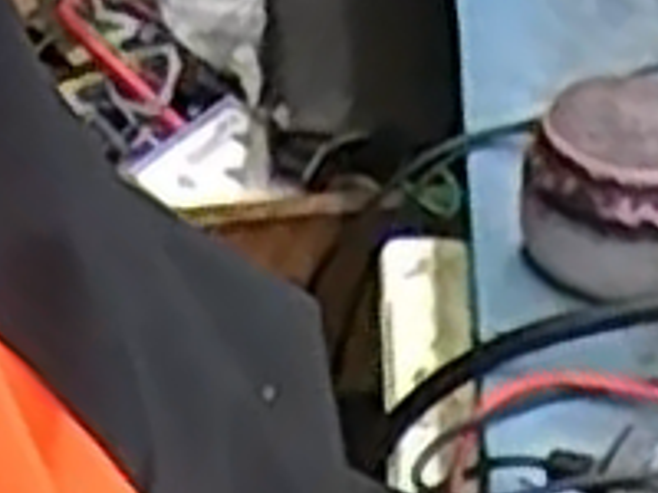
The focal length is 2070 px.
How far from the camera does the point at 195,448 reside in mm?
319

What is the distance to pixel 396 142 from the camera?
890 mm

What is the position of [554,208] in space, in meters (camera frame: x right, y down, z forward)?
(0.068, -0.011, 0.626)

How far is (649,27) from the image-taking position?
2.662 ft

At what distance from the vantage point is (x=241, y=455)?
1.080 feet

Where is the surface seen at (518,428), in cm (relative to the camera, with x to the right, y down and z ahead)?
(5.3, 5.1, 58.0)

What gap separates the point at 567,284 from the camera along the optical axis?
0.638 m

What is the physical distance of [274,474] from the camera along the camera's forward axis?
337 millimetres

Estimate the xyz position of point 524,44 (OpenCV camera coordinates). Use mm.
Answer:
(74, -76, 778)

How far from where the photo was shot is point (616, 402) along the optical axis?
592 millimetres

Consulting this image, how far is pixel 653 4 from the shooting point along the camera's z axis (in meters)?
0.825

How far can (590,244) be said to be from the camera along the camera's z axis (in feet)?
2.047
